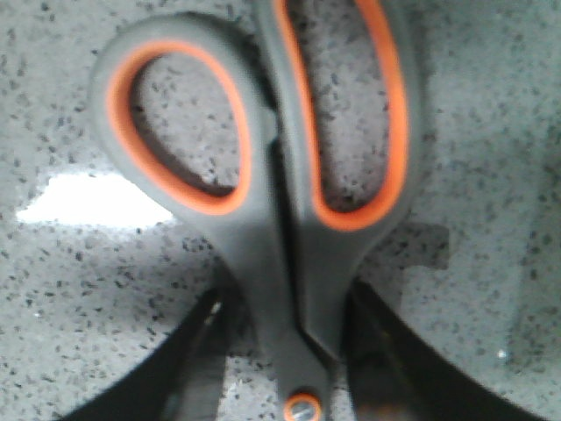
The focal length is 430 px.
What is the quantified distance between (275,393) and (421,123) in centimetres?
9.0

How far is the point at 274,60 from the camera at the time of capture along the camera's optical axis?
10.3cm

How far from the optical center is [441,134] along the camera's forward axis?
0.385 feet

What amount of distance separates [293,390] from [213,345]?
0.121 feet

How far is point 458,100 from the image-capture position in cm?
11.6

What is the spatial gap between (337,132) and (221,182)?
0.034m

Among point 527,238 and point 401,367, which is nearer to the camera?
point 401,367

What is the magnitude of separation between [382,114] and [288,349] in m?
0.069

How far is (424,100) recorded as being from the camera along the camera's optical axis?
4.51 inches

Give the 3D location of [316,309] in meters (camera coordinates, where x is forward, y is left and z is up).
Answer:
(0.117, -0.009, -0.029)

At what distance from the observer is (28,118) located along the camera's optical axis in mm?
112

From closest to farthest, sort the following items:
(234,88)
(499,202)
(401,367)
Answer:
(401,367) → (234,88) → (499,202)

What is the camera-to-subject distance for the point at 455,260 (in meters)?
0.126

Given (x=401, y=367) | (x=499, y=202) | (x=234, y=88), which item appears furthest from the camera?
(x=499, y=202)

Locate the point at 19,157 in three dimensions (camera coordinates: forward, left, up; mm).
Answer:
(114, 69, 12)

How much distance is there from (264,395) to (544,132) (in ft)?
0.365

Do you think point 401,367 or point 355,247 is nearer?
point 401,367

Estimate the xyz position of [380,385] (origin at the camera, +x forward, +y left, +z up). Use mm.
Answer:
(83, -19, -35)

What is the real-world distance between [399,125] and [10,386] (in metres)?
0.134

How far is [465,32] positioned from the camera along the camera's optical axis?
0.367 ft

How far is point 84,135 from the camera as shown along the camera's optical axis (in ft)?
0.371

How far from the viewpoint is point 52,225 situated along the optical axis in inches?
4.66

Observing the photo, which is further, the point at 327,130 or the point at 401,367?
the point at 327,130
